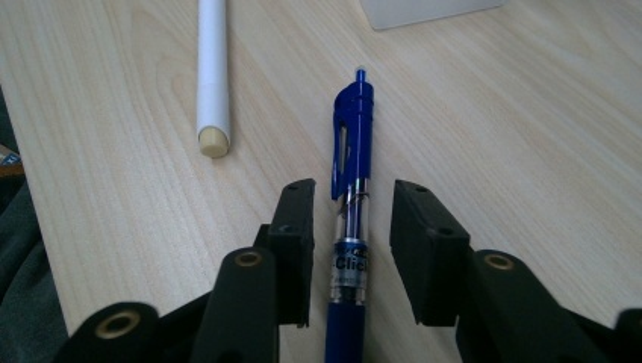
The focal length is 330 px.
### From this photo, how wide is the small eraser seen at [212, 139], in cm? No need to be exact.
1 centimetre, roughly.

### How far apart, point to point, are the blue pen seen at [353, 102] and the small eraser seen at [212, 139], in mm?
Around 57 millimetres.

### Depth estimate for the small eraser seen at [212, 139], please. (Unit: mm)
It's roughly 127 millimetres from the lens.

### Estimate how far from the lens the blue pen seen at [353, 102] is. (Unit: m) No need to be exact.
Maybe 0.13 metres.

